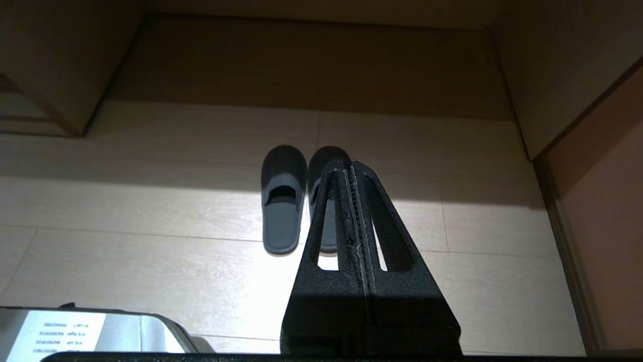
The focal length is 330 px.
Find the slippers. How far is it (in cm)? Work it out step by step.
Pixel: (282, 201)
Edges: (281, 255), (285, 144)
Size in pixels = sqrt((285 - 281)^2 + (255 - 144)^2) = 111 px
Physical size ≈ 27.3 cm
Distance = focal length * physical size / size in pixels = 330 * 27.3 / 111 = 81.2 cm
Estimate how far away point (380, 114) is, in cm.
90.8
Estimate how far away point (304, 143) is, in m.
0.860
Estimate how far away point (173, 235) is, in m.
0.731
